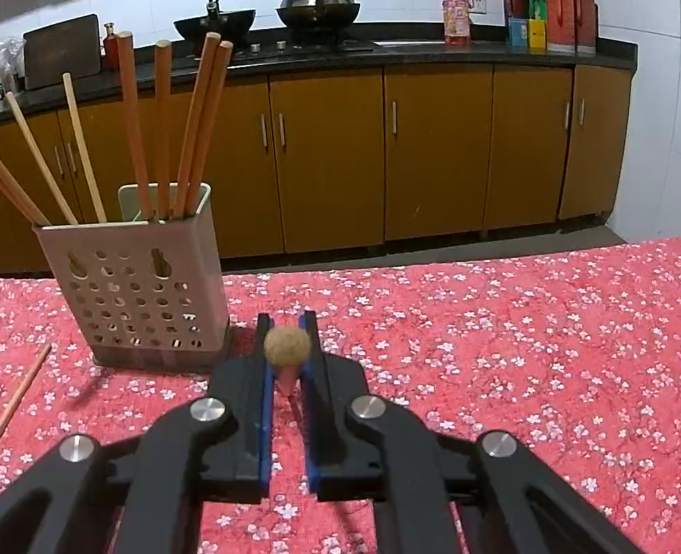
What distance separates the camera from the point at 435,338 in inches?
14.71

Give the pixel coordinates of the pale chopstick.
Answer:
[7, 416]

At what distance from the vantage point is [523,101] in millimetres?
1394

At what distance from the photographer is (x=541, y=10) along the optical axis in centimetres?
151.7

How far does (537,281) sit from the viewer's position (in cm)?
43.9

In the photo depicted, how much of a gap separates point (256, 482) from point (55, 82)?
83.84 inches

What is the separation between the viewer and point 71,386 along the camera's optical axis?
310 mm

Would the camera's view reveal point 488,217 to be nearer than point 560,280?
No

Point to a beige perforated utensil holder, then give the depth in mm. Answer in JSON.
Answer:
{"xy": [136, 284], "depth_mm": 288}

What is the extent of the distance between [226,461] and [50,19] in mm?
2223

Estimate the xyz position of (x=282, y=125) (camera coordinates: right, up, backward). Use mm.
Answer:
(-186, 498, -1327)

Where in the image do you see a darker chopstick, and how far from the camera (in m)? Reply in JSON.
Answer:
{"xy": [286, 349], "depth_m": 0.097}

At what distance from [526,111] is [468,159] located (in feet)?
1.009

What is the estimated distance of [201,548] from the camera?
0.210 metres

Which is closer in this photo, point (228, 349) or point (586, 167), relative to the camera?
point (228, 349)

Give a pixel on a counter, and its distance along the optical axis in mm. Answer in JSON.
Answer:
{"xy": [357, 63], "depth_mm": 1251}

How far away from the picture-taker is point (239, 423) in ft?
0.275

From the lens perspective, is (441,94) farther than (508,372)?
Yes

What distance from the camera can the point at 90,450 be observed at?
6.4cm

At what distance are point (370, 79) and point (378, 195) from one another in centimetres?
42.4

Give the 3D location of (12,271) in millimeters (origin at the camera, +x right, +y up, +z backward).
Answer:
(-1432, -24, -1462)
